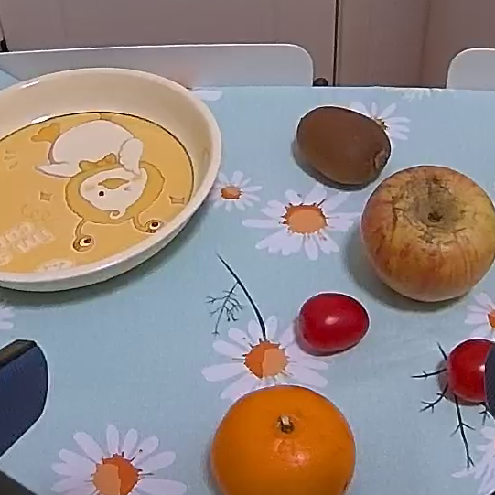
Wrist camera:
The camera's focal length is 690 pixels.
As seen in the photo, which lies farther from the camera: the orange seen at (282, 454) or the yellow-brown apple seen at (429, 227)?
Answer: the yellow-brown apple
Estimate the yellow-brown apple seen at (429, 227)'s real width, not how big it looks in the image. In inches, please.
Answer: roughly 2.8 inches
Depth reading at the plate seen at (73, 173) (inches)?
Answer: roughly 17.4 inches
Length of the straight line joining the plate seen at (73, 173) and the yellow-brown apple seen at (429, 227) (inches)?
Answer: roughly 9.4 inches
